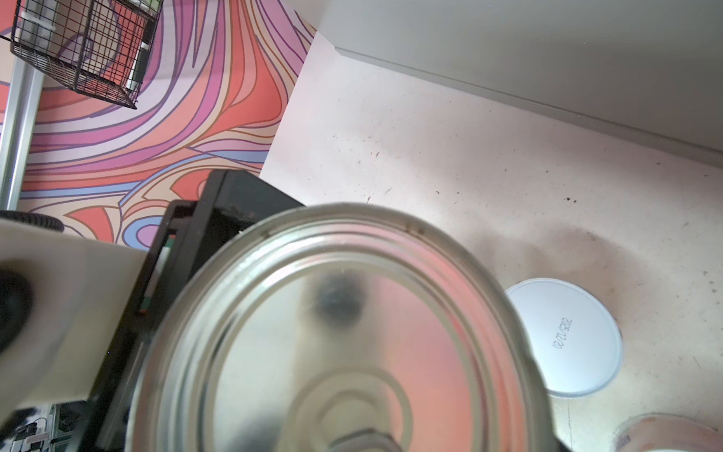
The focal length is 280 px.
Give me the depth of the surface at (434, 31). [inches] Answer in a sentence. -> The camera is separated from the surface at (434, 31) by 9.8 inches.
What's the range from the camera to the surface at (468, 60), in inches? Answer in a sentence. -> The camera depth at the surface at (468, 60) is 10.6 inches.
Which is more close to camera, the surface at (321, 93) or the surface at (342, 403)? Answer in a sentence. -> Of the surface at (321, 93) and the surface at (342, 403), nearest the camera position is the surface at (342, 403).
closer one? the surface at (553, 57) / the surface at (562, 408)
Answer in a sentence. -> Looking at the surface at (553, 57) and the surface at (562, 408), what sits nearer the lens is the surface at (553, 57).
